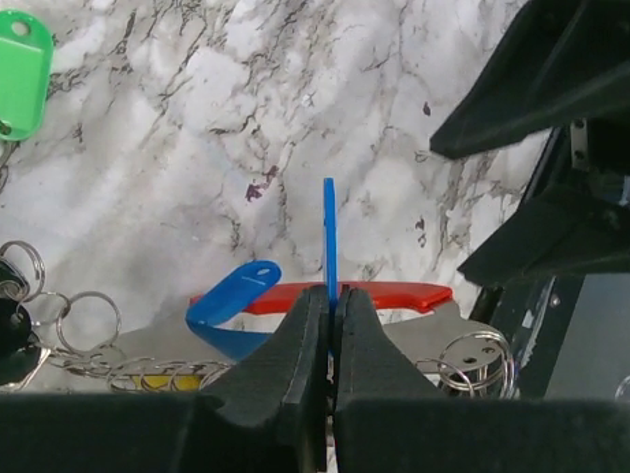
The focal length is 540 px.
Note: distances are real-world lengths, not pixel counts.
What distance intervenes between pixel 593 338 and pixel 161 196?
0.505 metres

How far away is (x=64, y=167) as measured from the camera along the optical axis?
221 millimetres

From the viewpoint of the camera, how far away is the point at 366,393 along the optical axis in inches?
3.12

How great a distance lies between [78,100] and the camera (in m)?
0.224

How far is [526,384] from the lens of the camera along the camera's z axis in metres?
0.469

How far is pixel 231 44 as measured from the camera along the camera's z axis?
0.873ft

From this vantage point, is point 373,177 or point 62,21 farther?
point 373,177

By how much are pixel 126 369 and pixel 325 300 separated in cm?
11.7

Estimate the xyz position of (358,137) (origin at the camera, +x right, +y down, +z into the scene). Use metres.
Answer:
(0.027, -0.060, 0.324)

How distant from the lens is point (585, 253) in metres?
0.235

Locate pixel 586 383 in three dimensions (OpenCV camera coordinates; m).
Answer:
(0.295, 0.160, 0.556)

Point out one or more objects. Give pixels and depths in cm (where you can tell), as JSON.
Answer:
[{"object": "green tag", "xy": [10, 55], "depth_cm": 20.3}, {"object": "blue tag", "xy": [327, 234]}]

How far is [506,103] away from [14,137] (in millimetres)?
183

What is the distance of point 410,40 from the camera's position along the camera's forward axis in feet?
1.150

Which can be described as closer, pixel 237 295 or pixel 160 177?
pixel 237 295

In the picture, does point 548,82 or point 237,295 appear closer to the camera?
point 548,82

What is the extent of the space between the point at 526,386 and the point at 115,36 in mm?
424

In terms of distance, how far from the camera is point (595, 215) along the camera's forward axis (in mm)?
246
